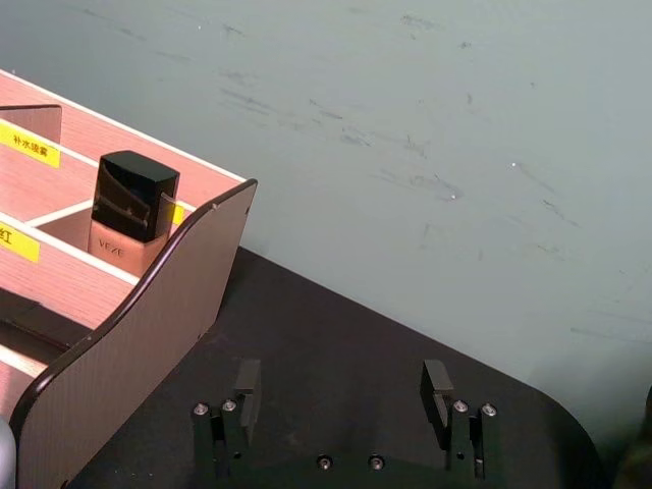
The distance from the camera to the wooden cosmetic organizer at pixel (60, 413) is 17.0 centimeters.
